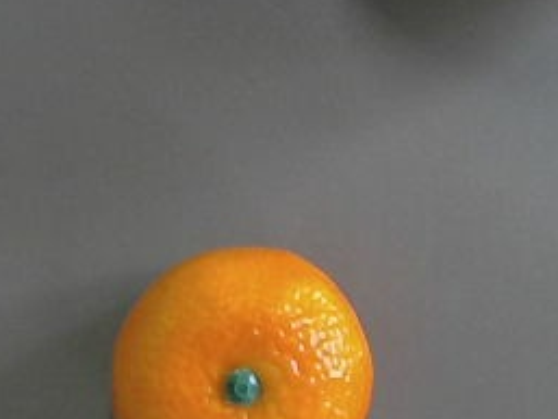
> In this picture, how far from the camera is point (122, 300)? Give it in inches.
12.2 in
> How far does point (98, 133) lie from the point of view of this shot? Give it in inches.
12.5 in
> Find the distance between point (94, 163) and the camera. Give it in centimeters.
31.5 cm
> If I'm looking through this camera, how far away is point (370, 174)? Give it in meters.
0.315 m
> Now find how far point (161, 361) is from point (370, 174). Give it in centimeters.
9.6 cm
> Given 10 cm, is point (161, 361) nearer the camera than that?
No
